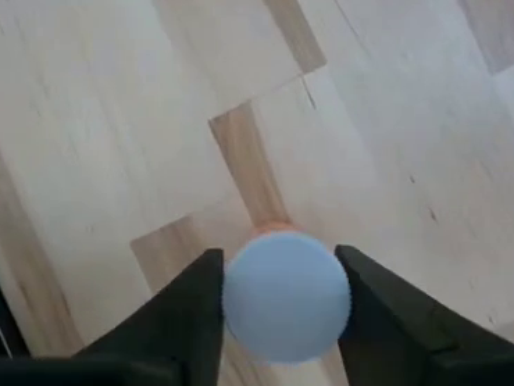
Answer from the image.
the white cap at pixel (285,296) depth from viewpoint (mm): 88
